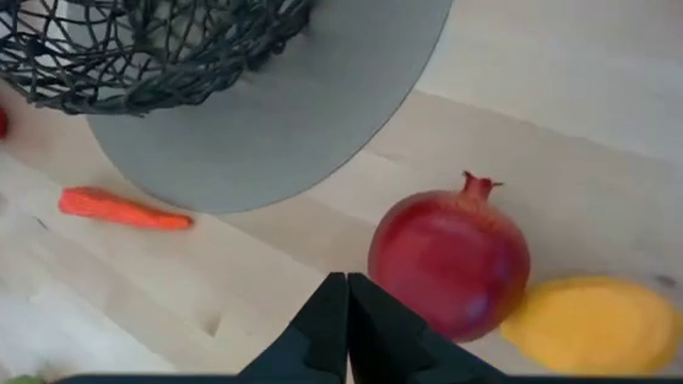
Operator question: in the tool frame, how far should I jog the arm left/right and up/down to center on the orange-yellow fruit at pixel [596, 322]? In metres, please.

right: 0.123 and down: 0.055

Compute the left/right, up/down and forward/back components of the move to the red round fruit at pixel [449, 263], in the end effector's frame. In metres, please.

right: 0.057, down: 0.033 and forward: 0.078

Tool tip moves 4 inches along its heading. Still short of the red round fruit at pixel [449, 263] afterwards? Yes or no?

no

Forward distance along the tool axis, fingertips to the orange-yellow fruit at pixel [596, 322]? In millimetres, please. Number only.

60

